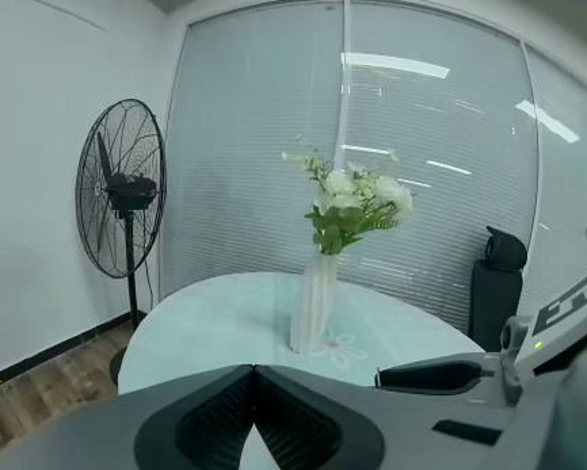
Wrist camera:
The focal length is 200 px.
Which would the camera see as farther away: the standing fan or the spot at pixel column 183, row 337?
Probably the standing fan.
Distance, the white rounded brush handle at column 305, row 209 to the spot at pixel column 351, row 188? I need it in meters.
I can't answer that: there isn't a white rounded brush handle in the photo.
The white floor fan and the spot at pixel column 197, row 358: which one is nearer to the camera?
This photo doesn't show any white floor fan.
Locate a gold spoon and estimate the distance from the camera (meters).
I can't answer that: there isn't a gold spoon in the photo.
